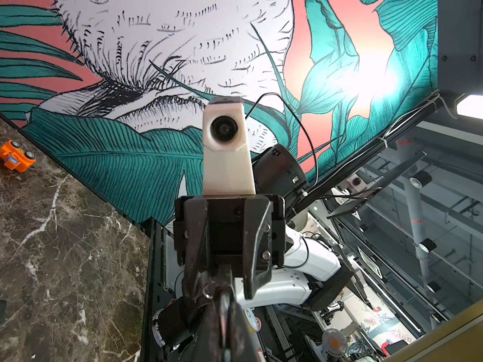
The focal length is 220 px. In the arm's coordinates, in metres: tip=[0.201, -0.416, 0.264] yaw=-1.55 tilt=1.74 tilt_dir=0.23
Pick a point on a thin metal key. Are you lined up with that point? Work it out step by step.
Thin metal key: at (224, 326)
Going straight down, the gripper lands: below the image
Offset right in the image ≈ -0.004 m
Offset up in the image ≈ -0.013 m (measured parallel to the ground, though from here the point appears above the landing spot)
Image right, in the arm's axes = (cos(yaw), sin(yaw)) = (cos(-1.55), sin(-1.55)) = (0.021, -1.000)
Image up, in the arm's axes = (-sin(yaw), cos(yaw)) = (1.000, 0.021)
Move = offset right · image right + offset up · image up = -0.004 · (0.021, -1.000) + (-0.013) · (1.000, 0.021) = (-0.013, 0.004) m
Target = tip + move = (0.201, -0.416) + (-0.013, 0.004) = (0.188, -0.412) m
Length of the move = √((-0.013)² + 0.004²) = 0.014 m
Lined up (within 0.02 m)? 0.014 < 0.02, so yes
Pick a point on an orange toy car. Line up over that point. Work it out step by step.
Orange toy car: at (16, 160)
Going straight down, the gripper lands: below the image
Offset right in the image ≈ -0.235 m
Offset up in the image ≈ 0.268 m
Image right, in the arm's axes = (cos(yaw), sin(yaw)) = (cos(-1.55), sin(-1.55)) = (0.021, -1.000)
Image up, in the arm's axes = (-sin(yaw), cos(yaw)) = (1.000, 0.021)
Move = offset right · image right + offset up · image up = -0.235 · (0.021, -1.000) + 0.268 · (1.000, 0.021) = (0.263, 0.241) m
Target = tip + move = (0.201, -0.416) + (0.263, 0.241) = (0.464, -0.175) m
Length of the move = √(0.263² + 0.241²) = 0.357 m
Lined up before moving (within 0.02 m)? 0.357 ≥ 0.02, so no
